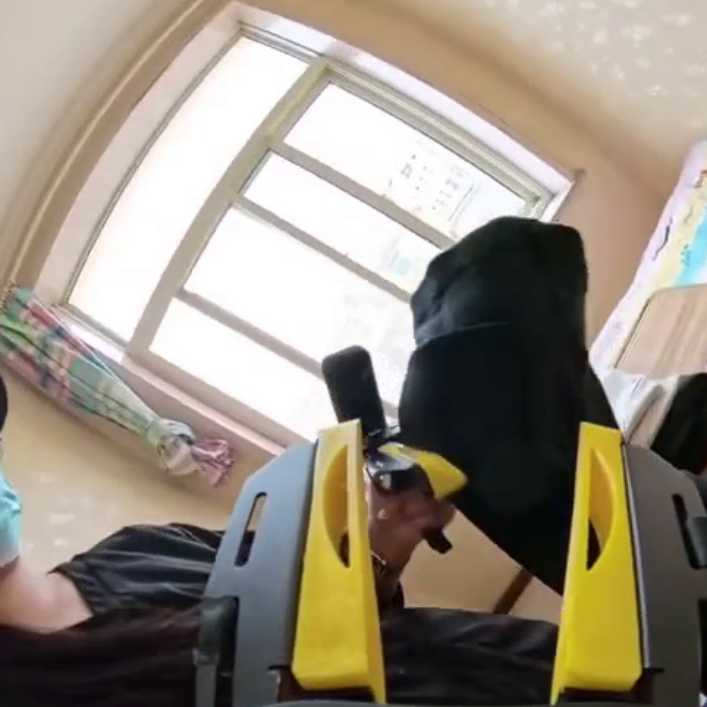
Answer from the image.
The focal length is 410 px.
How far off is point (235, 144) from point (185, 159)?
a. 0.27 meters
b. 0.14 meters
a.
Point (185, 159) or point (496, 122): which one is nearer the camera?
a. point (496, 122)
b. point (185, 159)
a.
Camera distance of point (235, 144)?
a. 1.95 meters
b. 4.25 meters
a.
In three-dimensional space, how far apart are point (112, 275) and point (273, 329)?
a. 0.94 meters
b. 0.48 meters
a.
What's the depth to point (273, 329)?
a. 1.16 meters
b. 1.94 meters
b.
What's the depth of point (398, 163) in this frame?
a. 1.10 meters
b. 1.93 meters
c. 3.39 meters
b.
